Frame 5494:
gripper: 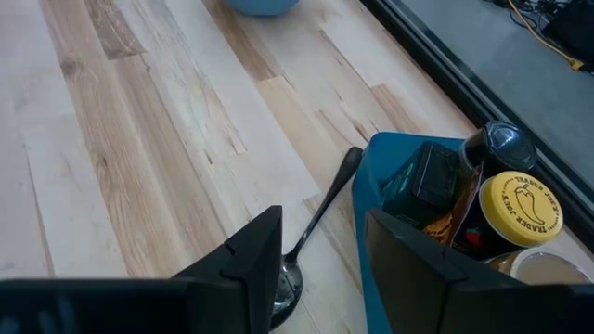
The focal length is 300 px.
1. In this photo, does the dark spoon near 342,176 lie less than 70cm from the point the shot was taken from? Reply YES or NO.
YES
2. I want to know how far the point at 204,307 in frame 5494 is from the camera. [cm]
roughly 3.9cm
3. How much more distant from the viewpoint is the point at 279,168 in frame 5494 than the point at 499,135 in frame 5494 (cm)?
roughly 7.8cm
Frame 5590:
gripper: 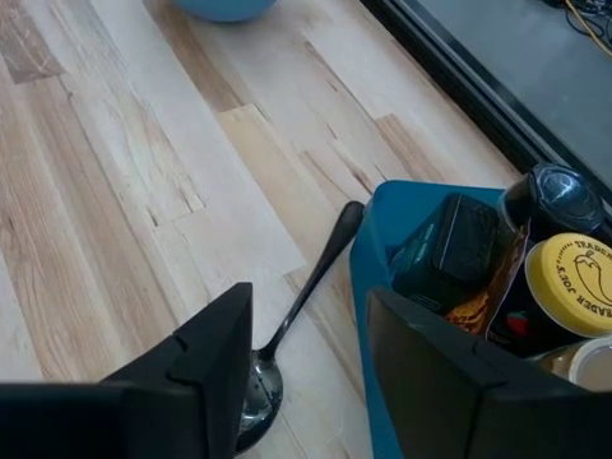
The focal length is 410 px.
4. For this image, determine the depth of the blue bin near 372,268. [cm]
roughly 24.7cm
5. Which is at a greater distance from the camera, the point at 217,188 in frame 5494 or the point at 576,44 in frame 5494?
the point at 576,44 in frame 5494
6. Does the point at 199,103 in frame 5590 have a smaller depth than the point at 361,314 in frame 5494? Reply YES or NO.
NO
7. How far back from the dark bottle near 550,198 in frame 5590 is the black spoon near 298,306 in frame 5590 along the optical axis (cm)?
roughly 4.7cm
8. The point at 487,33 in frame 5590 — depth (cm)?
roughly 218.8cm
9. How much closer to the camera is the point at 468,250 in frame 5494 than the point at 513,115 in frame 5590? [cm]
17.9cm
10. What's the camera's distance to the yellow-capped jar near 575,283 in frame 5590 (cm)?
roughly 19.9cm
